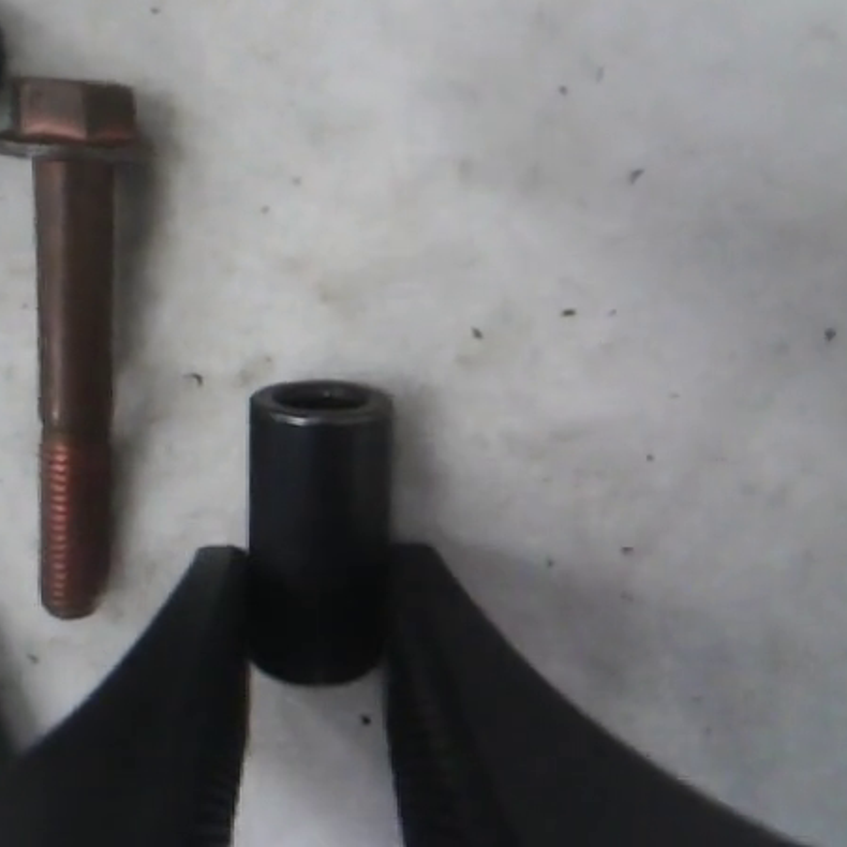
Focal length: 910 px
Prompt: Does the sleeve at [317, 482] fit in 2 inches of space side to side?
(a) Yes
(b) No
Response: a

